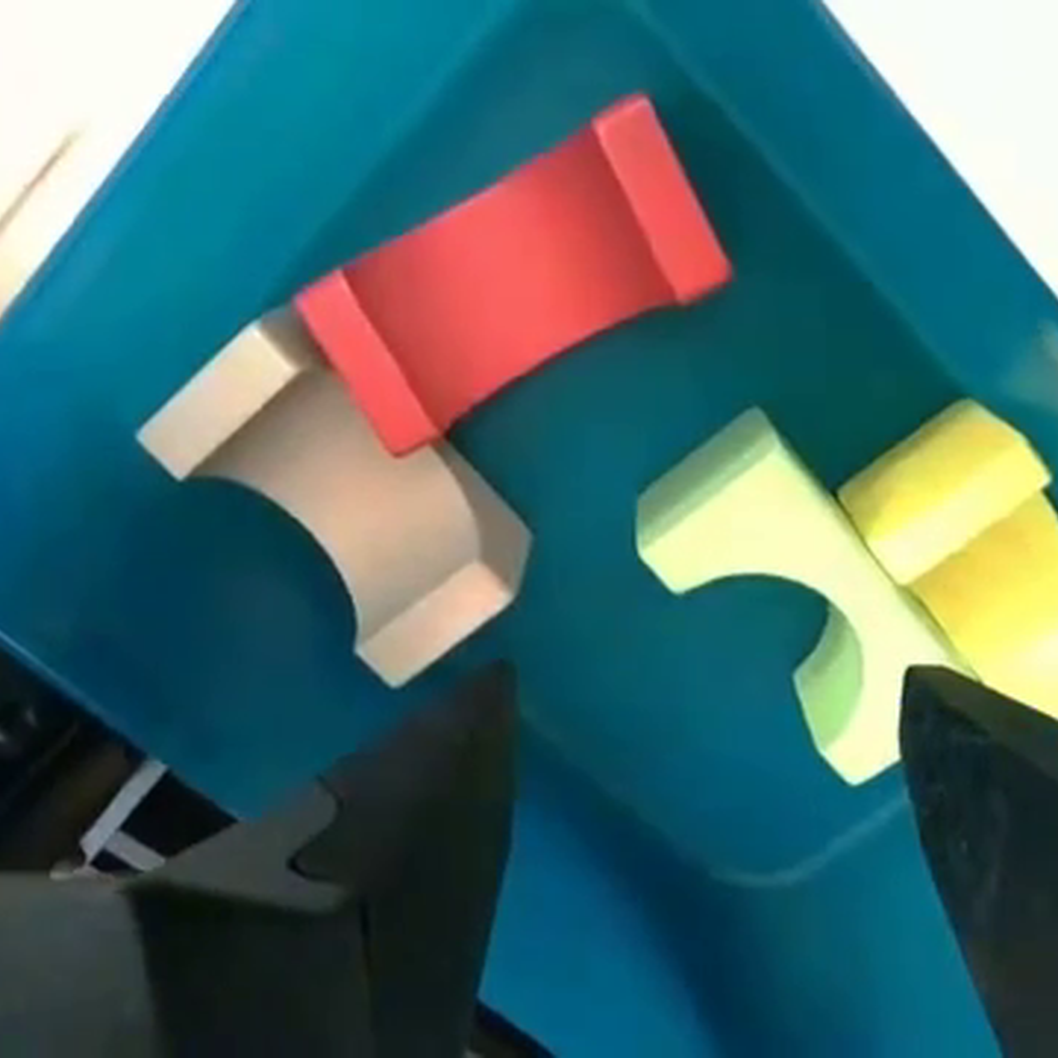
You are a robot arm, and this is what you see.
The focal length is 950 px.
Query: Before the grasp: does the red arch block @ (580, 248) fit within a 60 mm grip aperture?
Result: yes
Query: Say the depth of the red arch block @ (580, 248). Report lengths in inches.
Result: 5.7
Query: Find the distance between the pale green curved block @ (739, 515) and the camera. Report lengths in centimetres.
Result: 15.4
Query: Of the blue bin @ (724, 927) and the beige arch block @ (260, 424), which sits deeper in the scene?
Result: blue bin
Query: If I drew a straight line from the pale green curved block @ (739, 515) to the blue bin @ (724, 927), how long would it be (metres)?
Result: 0.104
